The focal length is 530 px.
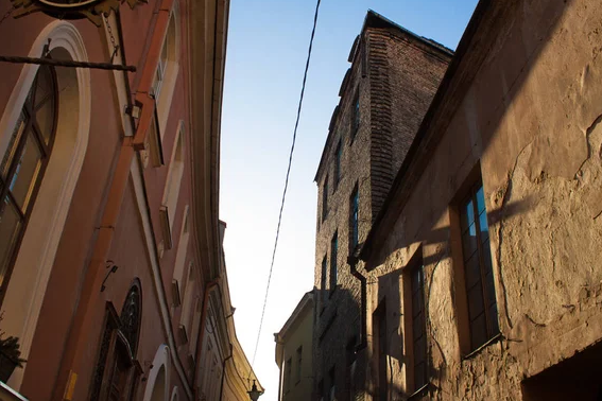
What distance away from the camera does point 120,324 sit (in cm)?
627

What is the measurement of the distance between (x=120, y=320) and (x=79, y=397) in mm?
1334

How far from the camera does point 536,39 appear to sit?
4635mm

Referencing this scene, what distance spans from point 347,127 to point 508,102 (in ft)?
33.7

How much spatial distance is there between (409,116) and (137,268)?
8.22m

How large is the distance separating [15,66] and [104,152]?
1.98m

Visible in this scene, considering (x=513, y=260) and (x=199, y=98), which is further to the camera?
(x=199, y=98)

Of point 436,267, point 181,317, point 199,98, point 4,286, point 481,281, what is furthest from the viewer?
point 181,317

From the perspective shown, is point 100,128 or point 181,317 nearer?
point 100,128

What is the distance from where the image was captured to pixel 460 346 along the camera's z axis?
5.48 metres

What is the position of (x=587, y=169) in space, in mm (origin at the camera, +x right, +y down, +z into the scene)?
(1984, -217, 3669)

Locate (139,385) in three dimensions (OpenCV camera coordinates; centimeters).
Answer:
(-237, 272, 778)

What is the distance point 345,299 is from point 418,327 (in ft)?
16.4

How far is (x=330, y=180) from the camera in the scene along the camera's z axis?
16.7 metres

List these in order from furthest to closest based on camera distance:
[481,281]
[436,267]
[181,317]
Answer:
[181,317], [436,267], [481,281]

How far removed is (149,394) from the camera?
839 centimetres

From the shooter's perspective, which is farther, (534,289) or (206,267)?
(206,267)

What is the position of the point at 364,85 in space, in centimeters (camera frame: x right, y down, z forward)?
(165, -299, 1373)

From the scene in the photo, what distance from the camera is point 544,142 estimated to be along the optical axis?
4269 mm

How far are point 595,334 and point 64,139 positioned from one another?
13.8 ft

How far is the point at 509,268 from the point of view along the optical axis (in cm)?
462

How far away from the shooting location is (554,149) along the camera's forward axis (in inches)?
162

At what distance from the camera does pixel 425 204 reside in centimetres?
725
